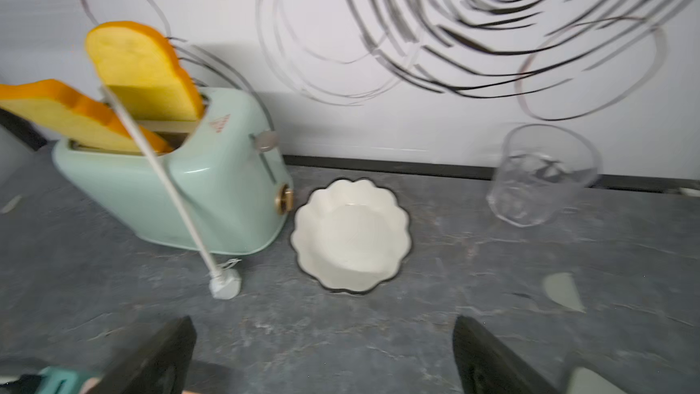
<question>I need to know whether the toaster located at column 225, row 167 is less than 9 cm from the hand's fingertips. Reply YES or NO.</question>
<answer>NO</answer>
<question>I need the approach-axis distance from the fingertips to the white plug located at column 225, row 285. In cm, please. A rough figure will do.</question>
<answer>approx. 16 cm</answer>
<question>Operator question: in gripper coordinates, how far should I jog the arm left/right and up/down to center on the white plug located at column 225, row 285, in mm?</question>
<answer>114 mm left; 152 mm down</answer>
